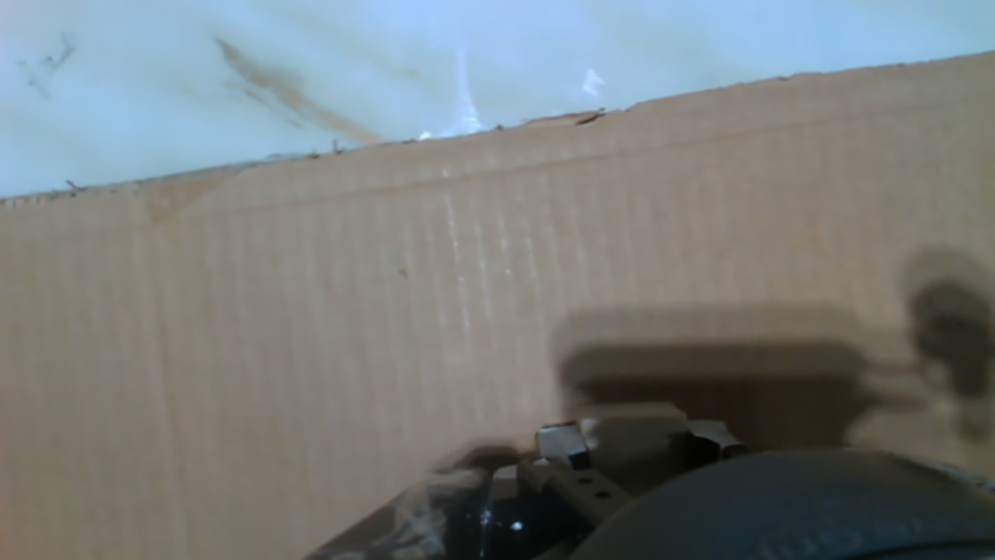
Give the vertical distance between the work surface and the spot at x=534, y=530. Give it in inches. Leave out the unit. 4
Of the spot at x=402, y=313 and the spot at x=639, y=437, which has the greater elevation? spot at x=639, y=437
